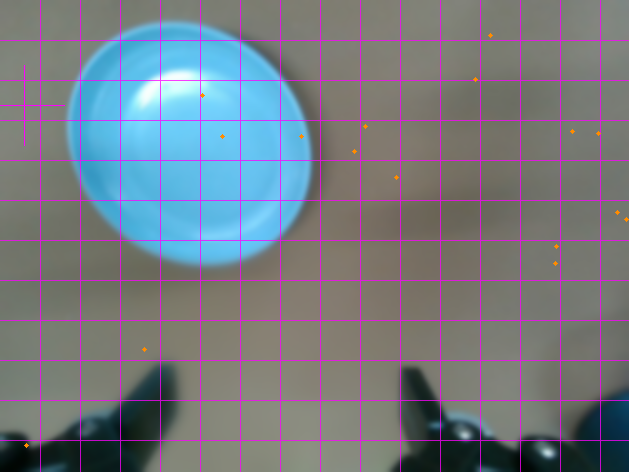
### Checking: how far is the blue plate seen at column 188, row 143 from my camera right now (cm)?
32

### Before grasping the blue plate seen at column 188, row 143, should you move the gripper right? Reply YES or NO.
NO

